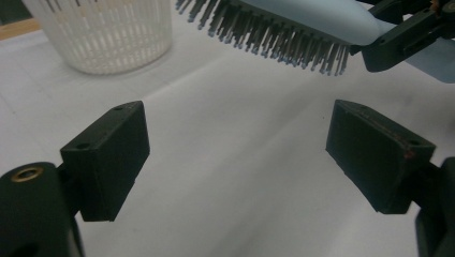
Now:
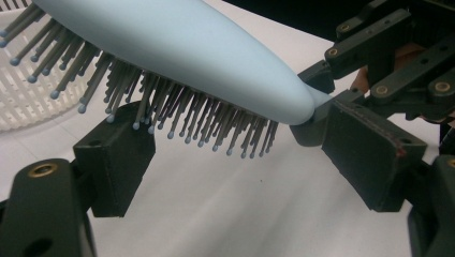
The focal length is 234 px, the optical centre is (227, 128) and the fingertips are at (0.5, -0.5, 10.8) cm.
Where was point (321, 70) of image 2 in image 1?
[391, 2]
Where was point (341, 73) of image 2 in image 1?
[410, 7]
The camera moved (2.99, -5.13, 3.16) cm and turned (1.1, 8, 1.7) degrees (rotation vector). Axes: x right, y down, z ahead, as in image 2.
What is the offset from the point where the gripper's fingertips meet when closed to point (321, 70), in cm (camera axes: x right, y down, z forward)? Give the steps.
Same point in image 1: (391, 2)
Lens distortion: small
Without the rotation = (391, 2) rotated by (-1.1, -8, -1.7) degrees = (342, 14)
Parallax in y = 14 - 70 = -56 px
Pixels from centre = 14 - 128 = -114 px
Depth = (focal length * move down - pixels from centre * move ahead) / parallax = (234 * (-5.13) - (-114) * 3.16) / (-56) = (-1200.42 - (-360.24)) / (-56) = -840.18 / (-56) = 15.0 cm
Right of the camera = (x - centre x) * depth / focal length = (321 - 227) * 15.0 / 234 = 6.0 cm
Down from the camera = (y - centre y) * depth / focal length = (70 - 128) * 15.0 / 234 = -3.7 cm
From the fingertips = (right, down, depth) - fingertips = (6.0, -3.7, 15.0) - (0.5, -0.5, 10.8) = (5.5, -3.2, 4.2) cm
Between the fingers? no
